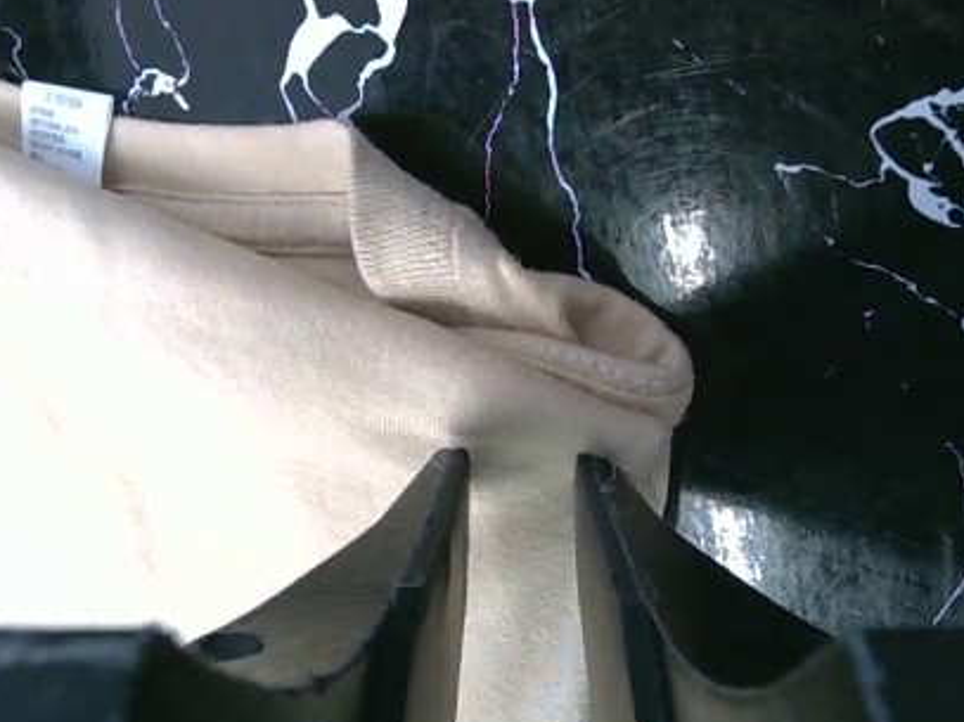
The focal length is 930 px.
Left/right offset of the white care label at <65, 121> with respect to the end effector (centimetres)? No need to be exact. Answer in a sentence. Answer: The left/right gap between the gripper fingers and the white care label at <65, 121> measures 10 cm left.
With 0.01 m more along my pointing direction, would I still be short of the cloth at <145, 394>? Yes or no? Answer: Yes.
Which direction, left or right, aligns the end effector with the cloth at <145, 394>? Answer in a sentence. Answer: Relative to my fingers, the cloth at <145, 394> is on my left.
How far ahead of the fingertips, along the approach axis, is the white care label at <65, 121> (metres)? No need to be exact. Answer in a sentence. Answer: For the fingertips to be even with the white care label at <65, 121>, the arm must advance 0.08 m.
